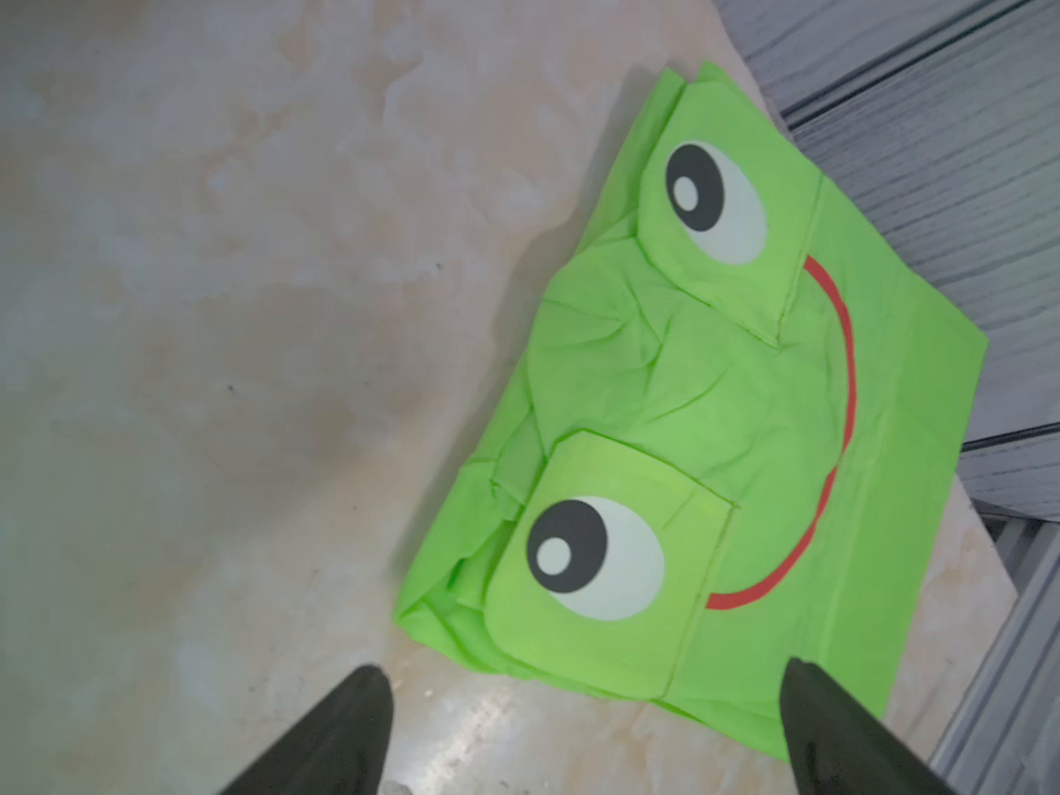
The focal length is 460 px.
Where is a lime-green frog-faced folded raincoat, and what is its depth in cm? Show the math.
Location: (709, 399)
Endpoints: (617, 699), (860, 211)
Size in the image = sqrt((860 - 617)^2 + (699 - 211)^2) = 545 px
Physical size: about 23.0 cm
Distance = focal length * physical size / size in the image = 460 * 23.0 / 545 = 19.4 cm
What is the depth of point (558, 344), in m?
0.16
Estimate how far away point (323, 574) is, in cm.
14.6
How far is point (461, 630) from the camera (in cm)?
15.6
